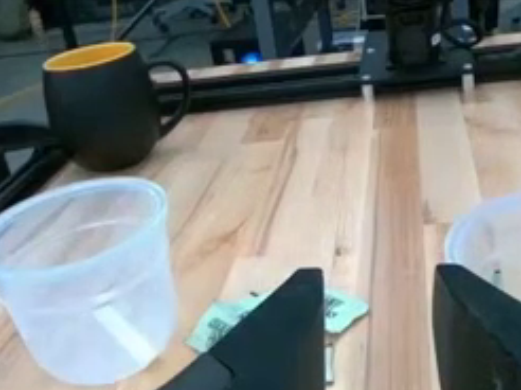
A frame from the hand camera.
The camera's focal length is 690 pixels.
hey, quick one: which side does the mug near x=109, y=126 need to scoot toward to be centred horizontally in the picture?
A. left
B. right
B
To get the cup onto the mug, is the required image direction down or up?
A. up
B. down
A
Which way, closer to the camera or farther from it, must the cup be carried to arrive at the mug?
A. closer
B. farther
B
